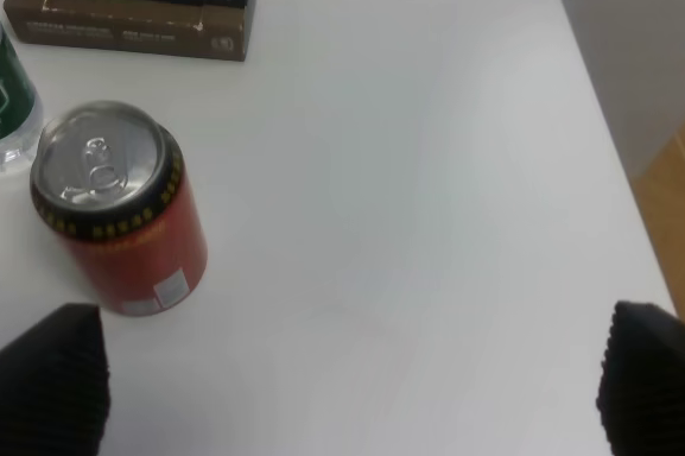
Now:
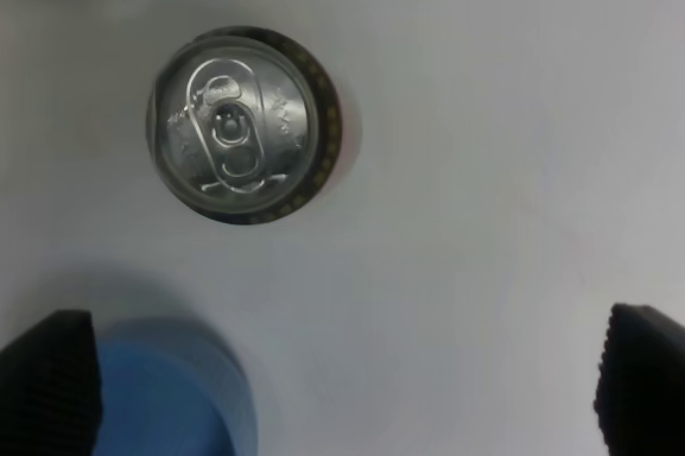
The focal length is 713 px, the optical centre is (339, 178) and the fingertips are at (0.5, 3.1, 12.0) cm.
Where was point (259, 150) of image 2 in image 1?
[120, 169]
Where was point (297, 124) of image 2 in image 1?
[149, 154]
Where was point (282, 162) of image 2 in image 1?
[135, 178]
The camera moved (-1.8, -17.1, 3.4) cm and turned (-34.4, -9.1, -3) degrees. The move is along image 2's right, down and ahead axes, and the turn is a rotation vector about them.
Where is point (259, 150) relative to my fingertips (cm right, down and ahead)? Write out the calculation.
Same point in image 1: (120, 169)
Lens distortion: small
Without the rotation = (120, 169) rotated by (34.4, 9.1, 3) degrees = (222, -325)
Disparity in y = -325 − 150 = -475 px
Pixels from centre = -325 − 178 = -503 px
Depth = (focal length × move down − pixels from centre × move ahead) / disparity = (713 × (-17.1) − (-503) × 3.4) / (-475) = (-12192.3 − (-1710.2)) / (-475) = -10482.1 / (-475) = 22.1 cm
Right of the camera = (x − centre x) × depth / focal length = (259 − 339) × 22.1 / 713 = -2.5 cm
Down from the camera = (y − centre y) × depth / focal length = (150 − 178) × 22.1 / 713 = -0.9 cm
Offset = (right, down, depth) − fingertips = (-2.5, -0.9, 22.1) − (0.5, 3.1, 12.0) = (-3.0, -4.0, 10.1) cm
Is that point where the fingertips would close? no
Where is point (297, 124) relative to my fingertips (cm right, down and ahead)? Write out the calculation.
Same point in image 1: (149, 154)
Lens distortion: small
Without the rotation = (149, 154) rotated by (34.4, 9.1, 3) degrees = (254, -347)
Disparity in y = -347 − 124 = -471 px
Pixels from centre = -347 − 178 = -525 px
Depth = (focal length × move down − pixels from centre × move ahead) / disparity = (713 × (-17.1) − (-525) × 3.4) / (-471) = (-12192.3 − (-1785)) / (-471) = -10407.3 / (-471) = 22.1 cm
Right of the camera = (x − centre x) × depth / focal length = (297 − 339) × 22.1 / 713 = -1.3 cm
Down from the camera = (y − centre y) × depth / focal length = (124 − 178) × 22.1 / 713 = -1.7 cm
Offset = (right, down, depth) − fingertips = (-1.3, -1.7, 22.1) − (0.5, 3.1, 12.0) = (-1.8, -4.8, 10.1) cm
Is that point where the fingertips would close? no
